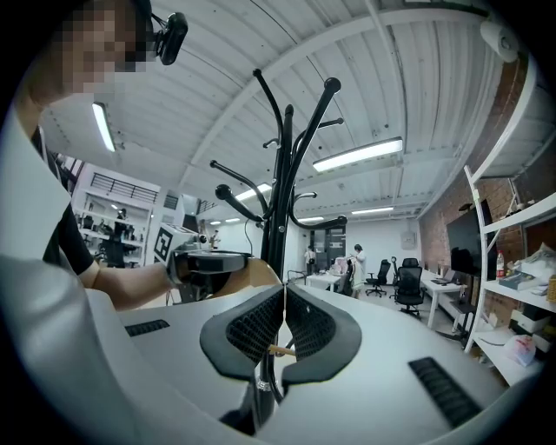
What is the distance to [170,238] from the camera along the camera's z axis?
0.590 ft

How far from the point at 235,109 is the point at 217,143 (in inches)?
38.33

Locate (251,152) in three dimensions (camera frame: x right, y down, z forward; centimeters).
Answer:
(-53.0, -121.7, 212.1)

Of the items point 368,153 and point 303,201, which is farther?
point 303,201

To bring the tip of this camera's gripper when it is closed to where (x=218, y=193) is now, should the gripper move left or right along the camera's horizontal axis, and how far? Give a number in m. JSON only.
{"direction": "left", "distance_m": 0.076}

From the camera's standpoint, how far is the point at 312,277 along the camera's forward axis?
2.63 meters

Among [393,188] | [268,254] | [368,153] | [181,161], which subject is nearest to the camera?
[268,254]

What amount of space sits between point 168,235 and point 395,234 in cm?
567.8

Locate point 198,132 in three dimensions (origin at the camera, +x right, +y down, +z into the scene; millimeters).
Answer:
(-1303, -1398, 1618)

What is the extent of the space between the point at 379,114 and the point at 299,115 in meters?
1.00

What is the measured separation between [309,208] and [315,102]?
12.479 feet

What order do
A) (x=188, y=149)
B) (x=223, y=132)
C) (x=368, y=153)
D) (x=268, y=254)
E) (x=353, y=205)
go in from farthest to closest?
1. (x=353, y=205)
2. (x=188, y=149)
3. (x=223, y=132)
4. (x=368, y=153)
5. (x=268, y=254)

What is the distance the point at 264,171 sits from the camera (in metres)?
2.69

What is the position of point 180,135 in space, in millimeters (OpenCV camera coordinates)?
(-1682, -1436, 1616)

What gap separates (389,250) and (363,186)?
113.52 inches

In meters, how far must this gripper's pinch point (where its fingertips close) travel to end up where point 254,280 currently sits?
0.11

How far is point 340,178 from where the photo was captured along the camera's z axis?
2.36 meters

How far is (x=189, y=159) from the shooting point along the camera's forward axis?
7.434 ft

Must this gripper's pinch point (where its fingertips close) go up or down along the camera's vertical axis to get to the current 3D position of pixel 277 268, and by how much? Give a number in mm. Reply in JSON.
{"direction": "down", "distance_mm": 32}

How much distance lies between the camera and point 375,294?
3.24 m

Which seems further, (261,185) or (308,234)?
(308,234)

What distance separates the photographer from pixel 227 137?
5.785 feet

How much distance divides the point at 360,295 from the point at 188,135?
5.64 metres

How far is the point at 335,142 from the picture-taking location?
1712 millimetres

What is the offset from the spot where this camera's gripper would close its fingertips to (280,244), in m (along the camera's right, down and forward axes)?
(0.004, -0.011, 0.130)

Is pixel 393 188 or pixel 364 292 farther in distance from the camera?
pixel 364 292

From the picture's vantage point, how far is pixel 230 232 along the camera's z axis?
5238mm
